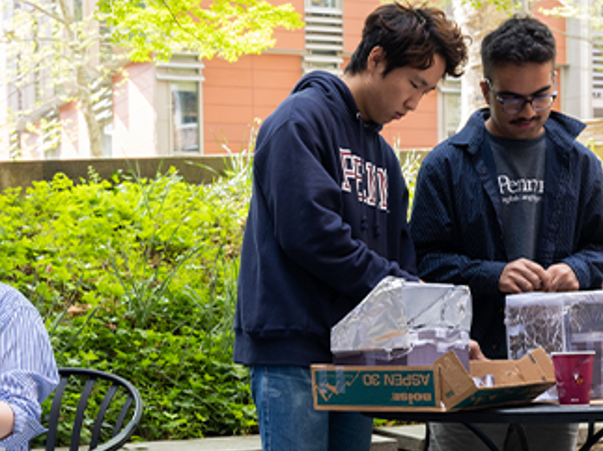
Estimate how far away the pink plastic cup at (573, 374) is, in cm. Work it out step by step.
Edge pixels: (574, 350), (573, 404)
Real size ≈ 13.1 cm
Size in the image = √((574 - 573)² + (404 - 350)²) = 54 px
Focal length ≈ 1140 px
Depth = focal length · real size / size in the image = 1140 · 13.1 / 54 = 276.6 cm
